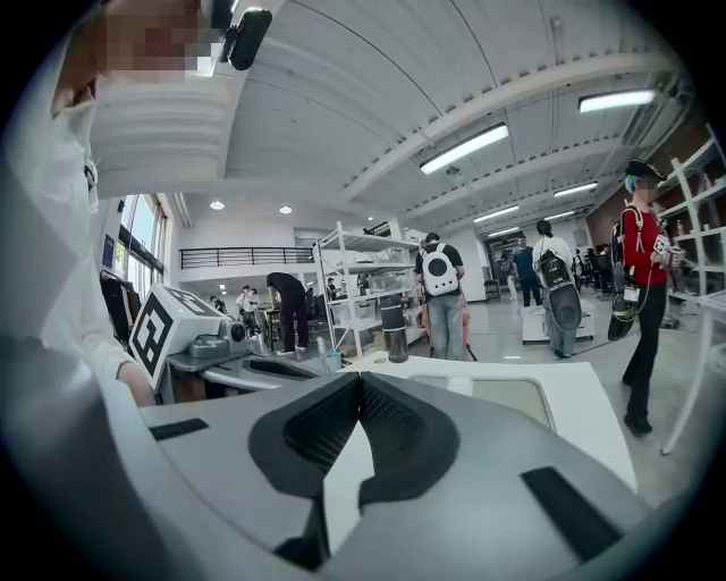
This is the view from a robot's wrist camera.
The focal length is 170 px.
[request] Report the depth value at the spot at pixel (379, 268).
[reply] ~2.77 metres.
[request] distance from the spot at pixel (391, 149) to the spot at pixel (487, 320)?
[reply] ~3.72 metres.
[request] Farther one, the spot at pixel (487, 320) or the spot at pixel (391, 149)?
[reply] The spot at pixel (487, 320).
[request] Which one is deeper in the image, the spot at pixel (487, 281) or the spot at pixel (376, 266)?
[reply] The spot at pixel (487, 281).
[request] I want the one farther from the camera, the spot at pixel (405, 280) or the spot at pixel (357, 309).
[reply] The spot at pixel (405, 280).
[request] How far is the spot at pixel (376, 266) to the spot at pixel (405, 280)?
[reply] ~0.68 metres.
